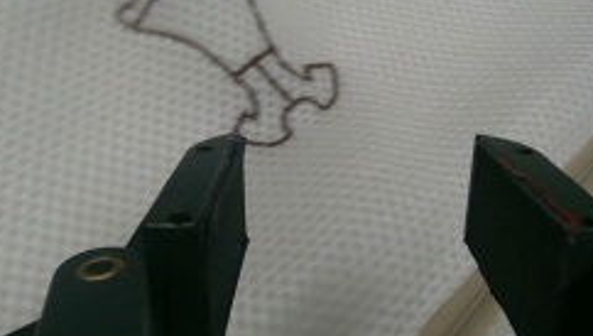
farther of the spot at pixel x=177, y=77 and the spot at pixel x=366, y=324:
spot at pixel x=177, y=77
measured depth of the spot at pixel x=153, y=128 (centimeters):
17.3
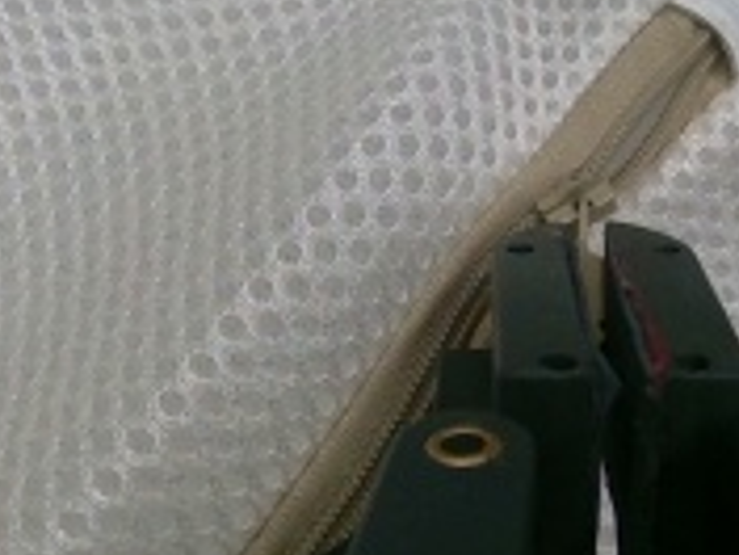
farther of the spot at pixel x=434, y=540 and the spot at pixel x=300, y=397:
spot at pixel x=300, y=397
measured depth of the spot at pixel x=657, y=548 (centimeters):
7.3
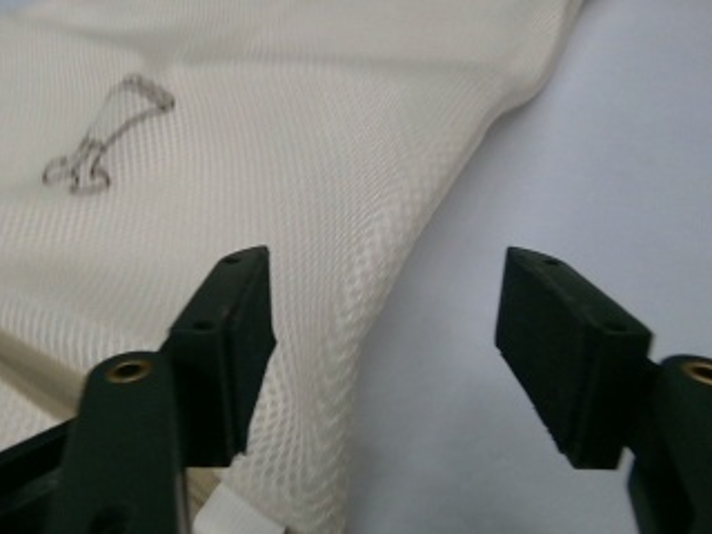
farther of the spot at pixel x=50, y=161 and the spot at pixel x=628, y=359:
spot at pixel x=50, y=161
measured depth of the spot at pixel x=67, y=183 (centimeters):
22.7
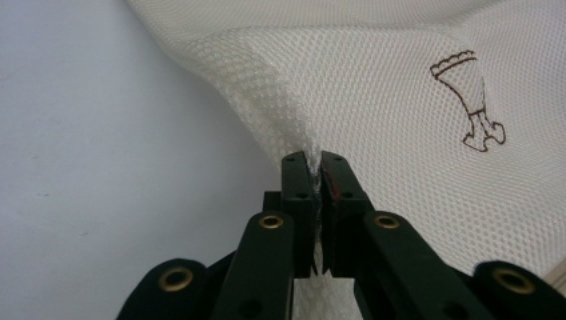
farther of the spot at pixel x=239, y=83 and the spot at pixel x=222, y=110:
spot at pixel x=222, y=110
measured depth of the spot at pixel x=51, y=92 (centimeters):
18.5
